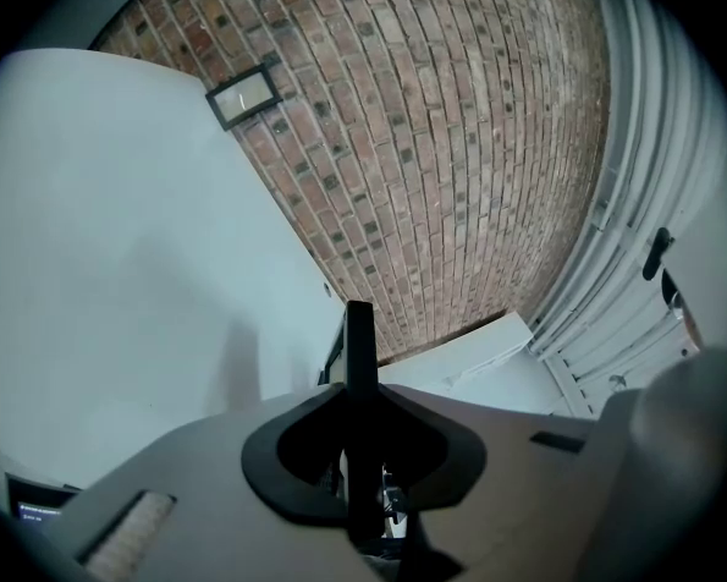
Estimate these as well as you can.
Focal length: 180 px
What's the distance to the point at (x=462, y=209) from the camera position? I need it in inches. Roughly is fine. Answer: ~25 in
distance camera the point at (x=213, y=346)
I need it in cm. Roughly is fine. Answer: ~15 cm
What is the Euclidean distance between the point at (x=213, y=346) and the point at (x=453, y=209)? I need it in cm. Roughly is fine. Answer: ~78 cm
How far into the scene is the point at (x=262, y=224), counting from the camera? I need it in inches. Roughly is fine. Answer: ~14 in
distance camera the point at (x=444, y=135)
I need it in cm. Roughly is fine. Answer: ~43 cm
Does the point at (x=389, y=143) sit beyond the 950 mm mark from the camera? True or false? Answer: False
